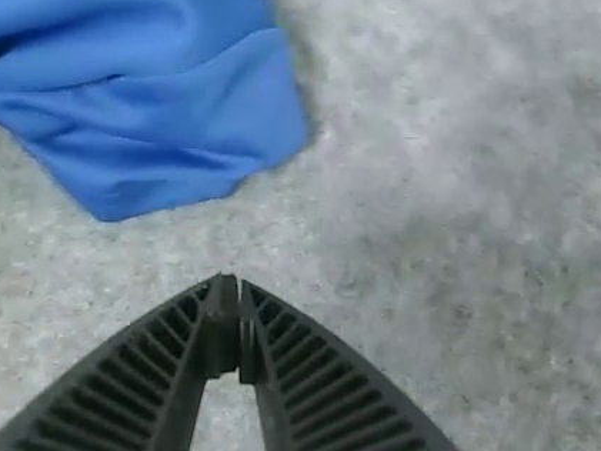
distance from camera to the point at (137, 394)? 9.8 cm
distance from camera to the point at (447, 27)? 23.5 cm
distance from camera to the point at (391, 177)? 22.8 cm
